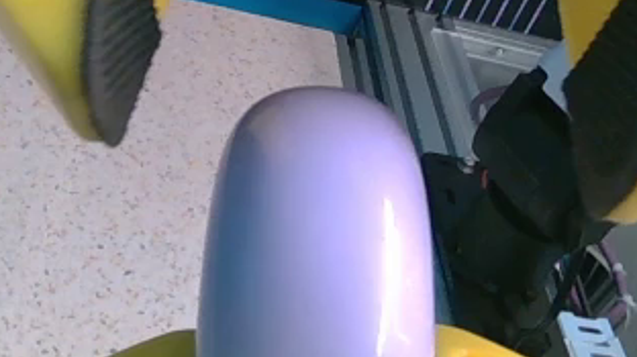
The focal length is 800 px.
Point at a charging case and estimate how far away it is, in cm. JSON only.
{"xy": [317, 231], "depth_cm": 6.3}
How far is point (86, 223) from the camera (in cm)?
46.4
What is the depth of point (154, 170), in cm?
51.3
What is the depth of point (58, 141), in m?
0.507
